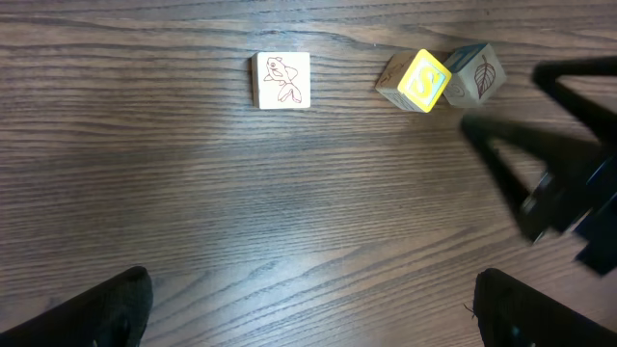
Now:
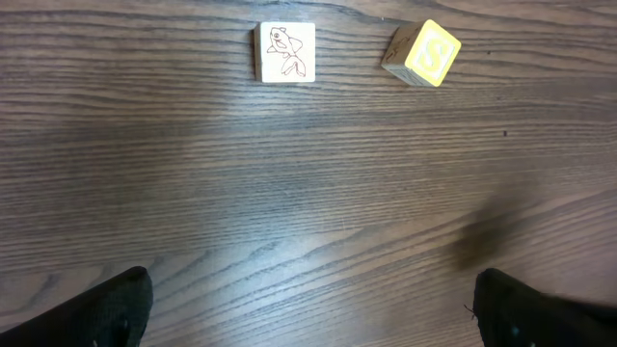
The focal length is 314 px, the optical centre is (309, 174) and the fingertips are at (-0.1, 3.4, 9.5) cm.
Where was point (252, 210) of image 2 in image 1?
[250, 230]
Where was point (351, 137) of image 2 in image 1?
[347, 158]
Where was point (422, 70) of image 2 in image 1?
[413, 96]
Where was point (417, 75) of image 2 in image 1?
[409, 100]
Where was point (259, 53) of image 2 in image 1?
[257, 81]
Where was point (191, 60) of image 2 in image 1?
[191, 87]
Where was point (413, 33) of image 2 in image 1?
[407, 60]
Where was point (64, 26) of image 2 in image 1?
[71, 58]
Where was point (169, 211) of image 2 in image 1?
[169, 233]
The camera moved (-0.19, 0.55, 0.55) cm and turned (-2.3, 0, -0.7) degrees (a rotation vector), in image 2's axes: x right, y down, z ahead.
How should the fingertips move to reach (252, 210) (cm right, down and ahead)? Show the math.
Match in image 1: (250, 230)
Lens distortion: small
With the camera's turn undone = (250, 230) rotated by (2.3, 0, 0.7) degrees = (250, 216)
Shift in y = 216 - 210 = 6 px, too small to triangulate
Estimated depth: about 21.8 cm
Right of the camera = (x - centre x) * depth / focal length = (252 - 309) * 21.8 / 314 = -4.0 cm
Down from the camera = (y - centre y) * depth / focal length = (210 - 174) * 21.8 / 314 = 2.5 cm
From the fingertips = (right, down, depth) - fingertips = (-4.0, 2.5, 21.8) - (-0.1, 3.4, 9.5) = (-3.9, -0.9, 12.3) cm
Between the fingers? no
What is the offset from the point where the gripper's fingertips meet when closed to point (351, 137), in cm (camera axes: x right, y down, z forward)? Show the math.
Match in image 1: (347, 158)
Lens distortion: small
With the camera's turn undone = (347, 158) rotated by (2.3, 0, 0.7) degrees = (347, 146)
Shift in y = 146 - 137 = 9 px, too small to triangulate
Estimated depth: about 22.2 cm
Right of the camera = (x - centre x) * depth / focal length = (351 - 309) * 22.2 / 314 = 3.0 cm
Down from the camera = (y - centre y) * depth / focal length = (137 - 174) * 22.2 / 314 = -2.6 cm
From the fingertips = (right, down, depth) - fingertips = (3.0, -2.6, 22.2) - (-0.1, 3.4, 9.5) = (3.1, -6.0, 12.7) cm
Between the fingers? no
